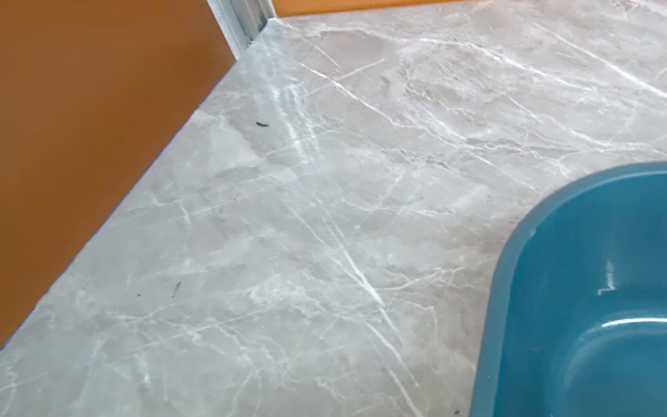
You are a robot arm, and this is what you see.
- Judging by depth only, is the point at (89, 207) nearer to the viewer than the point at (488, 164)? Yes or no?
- no
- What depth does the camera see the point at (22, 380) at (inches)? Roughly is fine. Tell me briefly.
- Depth: 11in.
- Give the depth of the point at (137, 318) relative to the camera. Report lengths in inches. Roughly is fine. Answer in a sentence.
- It's 11in away.
